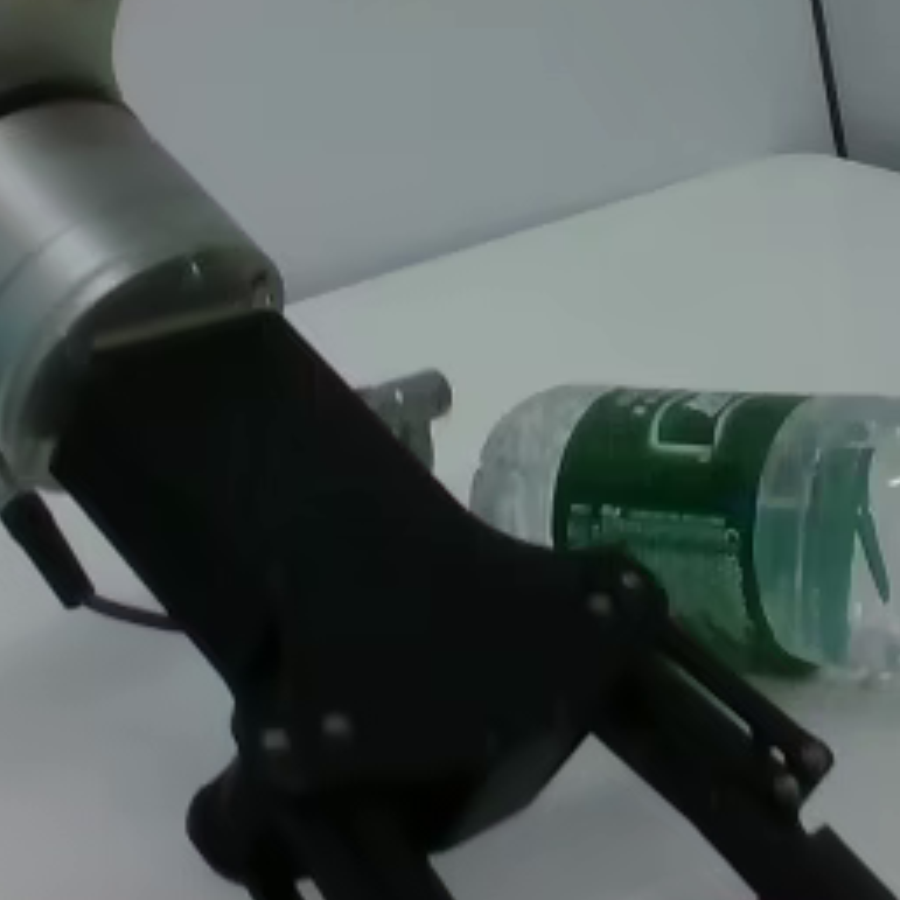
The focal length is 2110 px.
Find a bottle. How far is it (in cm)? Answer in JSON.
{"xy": [873, 537], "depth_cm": 44.4}
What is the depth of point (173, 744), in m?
0.512
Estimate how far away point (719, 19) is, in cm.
90.5
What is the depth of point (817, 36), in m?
0.921
